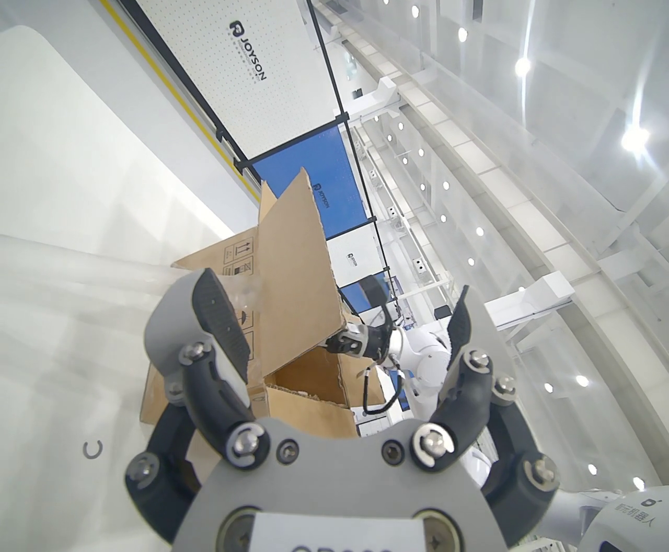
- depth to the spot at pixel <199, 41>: 1.61 m
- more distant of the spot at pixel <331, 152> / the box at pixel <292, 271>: the spot at pixel <331, 152>
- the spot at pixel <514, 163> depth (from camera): 4.83 m
